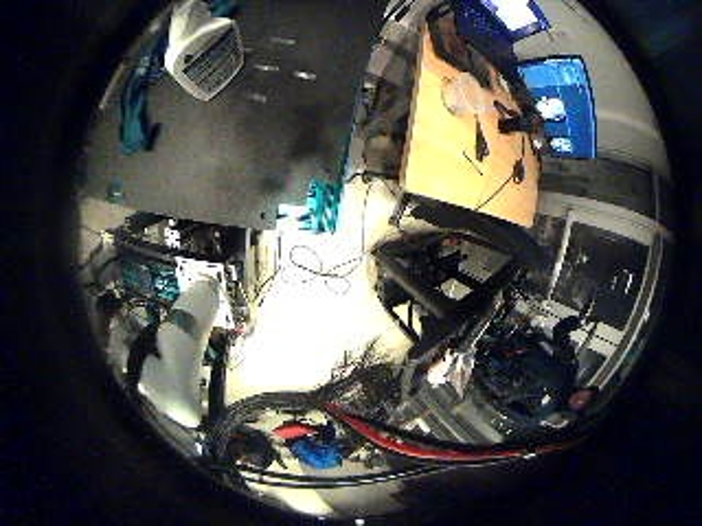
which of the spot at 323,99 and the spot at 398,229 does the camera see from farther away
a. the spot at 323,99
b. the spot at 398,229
b. the spot at 398,229
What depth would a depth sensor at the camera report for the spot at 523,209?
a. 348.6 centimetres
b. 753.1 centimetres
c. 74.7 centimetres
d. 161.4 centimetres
c. 74.7 centimetres
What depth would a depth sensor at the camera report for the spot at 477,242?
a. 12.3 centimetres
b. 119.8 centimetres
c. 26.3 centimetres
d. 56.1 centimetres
b. 119.8 centimetres
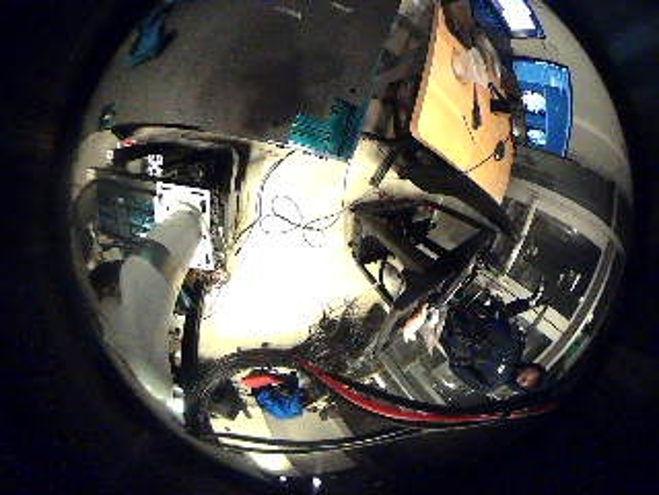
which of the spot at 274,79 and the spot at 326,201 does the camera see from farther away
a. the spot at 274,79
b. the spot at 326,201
b. the spot at 326,201
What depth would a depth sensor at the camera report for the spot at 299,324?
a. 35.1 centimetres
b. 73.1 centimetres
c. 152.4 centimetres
c. 152.4 centimetres
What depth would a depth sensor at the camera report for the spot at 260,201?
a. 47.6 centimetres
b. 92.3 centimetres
b. 92.3 centimetres
